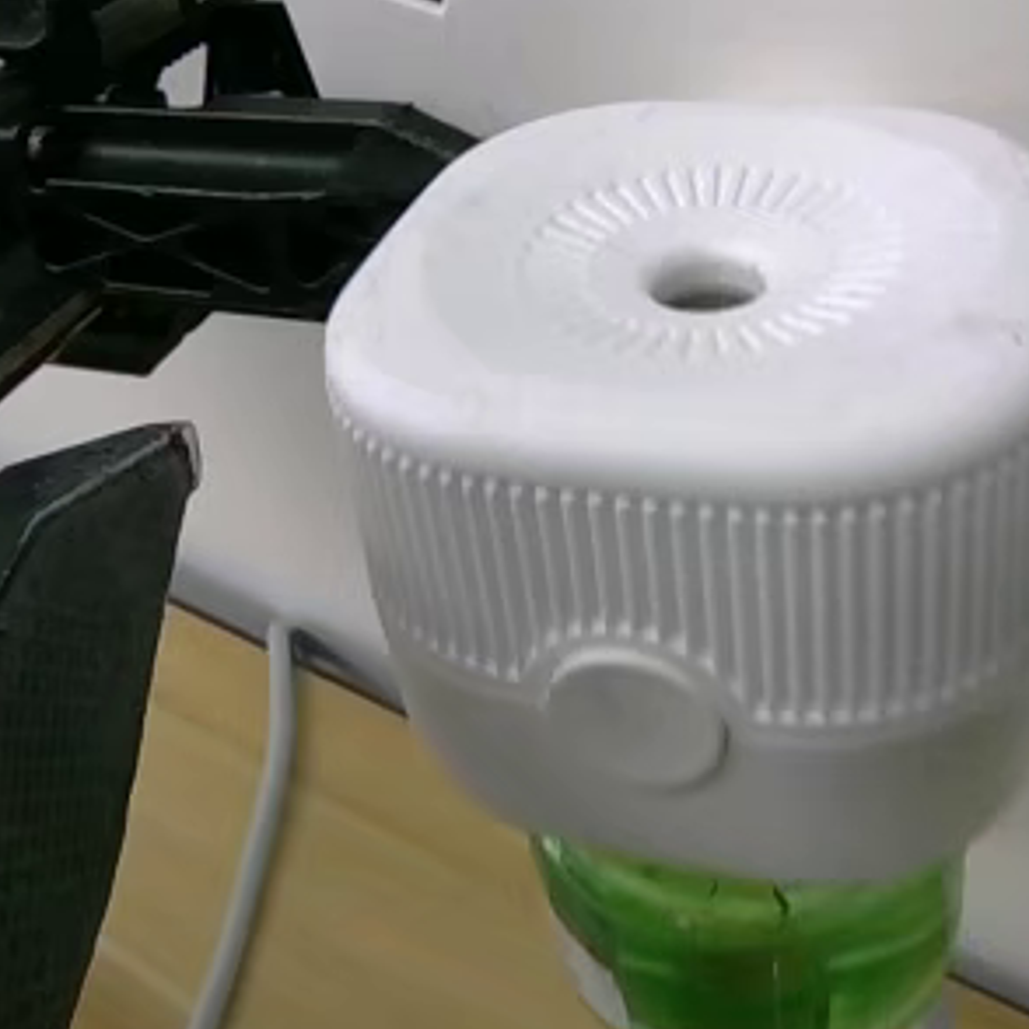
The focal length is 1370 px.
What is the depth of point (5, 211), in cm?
17.5
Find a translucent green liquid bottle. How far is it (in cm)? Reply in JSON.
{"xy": [743, 967], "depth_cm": 12.4}
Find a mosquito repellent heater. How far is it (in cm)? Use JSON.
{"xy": [708, 495], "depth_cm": 8.8}
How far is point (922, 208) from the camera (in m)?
0.111
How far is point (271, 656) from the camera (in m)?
0.447
